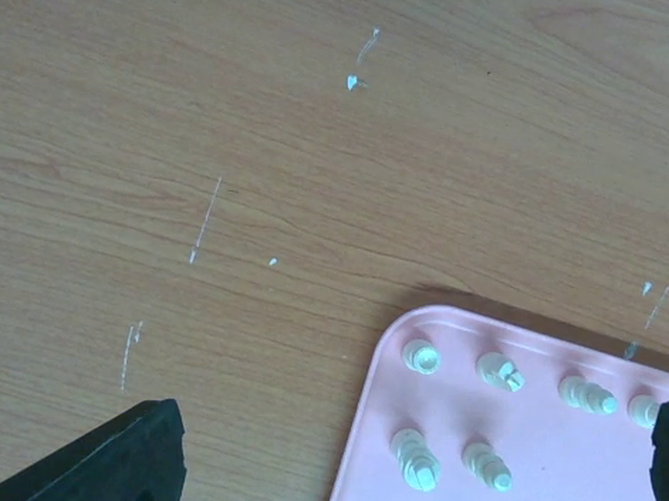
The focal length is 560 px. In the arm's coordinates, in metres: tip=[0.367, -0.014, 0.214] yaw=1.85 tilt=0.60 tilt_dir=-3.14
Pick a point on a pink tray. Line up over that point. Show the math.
Pink tray: pixel (591, 490)
Spot straight below the gripper: (349, 353)
Error right in the image ~ 0.132 m
Error up in the image ~ -0.075 m
Image right, in the arm's axes = (cos(yaw), sin(yaw)) = (cos(1.85), sin(1.85)) = (-0.276, 0.961)
Image up, in the arm's axes = (-sin(yaw), cos(yaw)) = (-0.961, -0.276)
Move = error right * image right + error up * image up = 0.132 * (-0.276, 0.961) + (-0.075) * (-0.961, -0.276) = (0.036, 0.148) m
Goal = tip + move = (0.367, -0.014) + (0.036, 0.148) = (0.403, 0.134) m
Distance to move = sqrt(0.036**2 + 0.148**2) = 0.152 m
Lined up already (within 0.02 m)? 0.152 >= 0.02, so no
